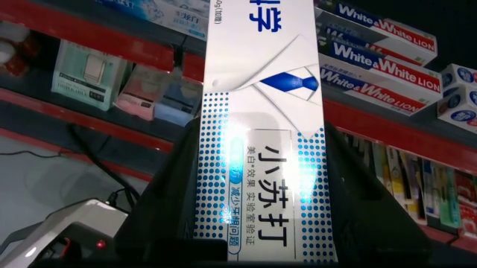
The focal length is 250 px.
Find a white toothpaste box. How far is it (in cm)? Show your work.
Location: (373, 77)
Edges: (368, 100), (384, 55)
Apparent span = √((384 - 368)² + (100 - 55)²) = 48 px
Physical span ≈ 6.4 cm
Depth = focal length × physical span / apparent span = 250 × 6.4 / 48 = 33.3 cm
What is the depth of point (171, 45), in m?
0.35
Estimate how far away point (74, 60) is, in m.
0.69
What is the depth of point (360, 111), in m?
0.35
